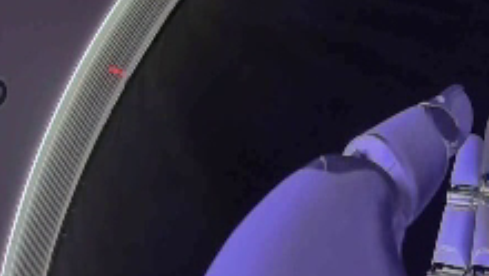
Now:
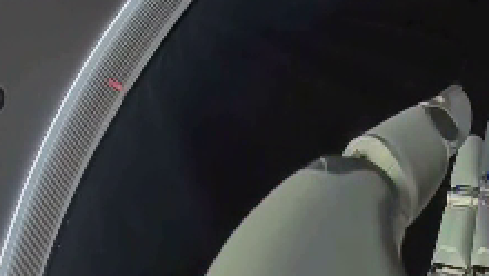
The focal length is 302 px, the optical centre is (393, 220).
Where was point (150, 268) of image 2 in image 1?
[156, 250]
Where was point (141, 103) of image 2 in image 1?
[142, 89]
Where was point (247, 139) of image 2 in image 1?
[251, 116]
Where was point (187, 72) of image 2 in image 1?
[188, 55]
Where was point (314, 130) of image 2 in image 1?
[316, 111]
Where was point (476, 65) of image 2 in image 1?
[478, 37]
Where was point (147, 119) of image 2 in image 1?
[149, 104]
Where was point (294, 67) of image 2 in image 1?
[296, 44]
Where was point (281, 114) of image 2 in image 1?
[284, 91]
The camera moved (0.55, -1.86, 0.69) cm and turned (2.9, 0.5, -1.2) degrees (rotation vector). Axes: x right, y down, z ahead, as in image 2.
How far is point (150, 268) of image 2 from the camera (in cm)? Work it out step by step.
Same point in image 1: (156, 250)
Lens distortion: too large to triangulate
Depth by eye ≈ 66.7 cm
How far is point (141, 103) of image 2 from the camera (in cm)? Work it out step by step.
Same point in image 1: (142, 89)
Lens distortion: too large to triangulate
Depth by eye ≈ 87.9 cm
